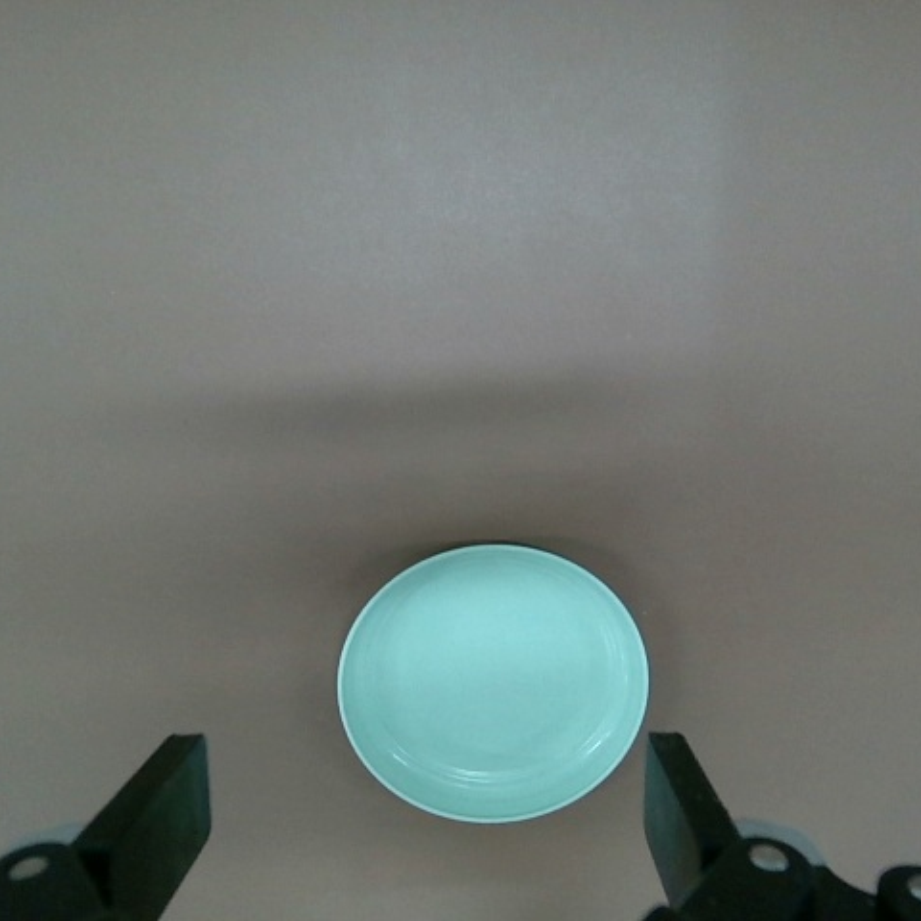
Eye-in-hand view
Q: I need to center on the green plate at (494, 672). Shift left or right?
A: Right
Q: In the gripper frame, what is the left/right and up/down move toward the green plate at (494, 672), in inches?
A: 1 inch right, 4 inches down
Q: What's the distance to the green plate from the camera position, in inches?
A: 19 inches
